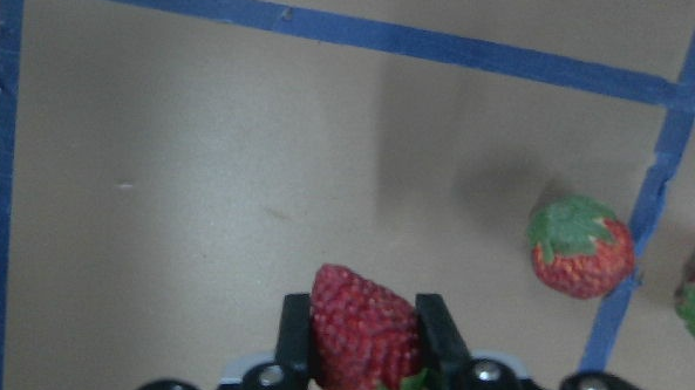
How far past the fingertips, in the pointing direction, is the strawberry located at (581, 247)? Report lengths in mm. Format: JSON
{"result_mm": 8}

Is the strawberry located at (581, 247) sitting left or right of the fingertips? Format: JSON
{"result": "right"}

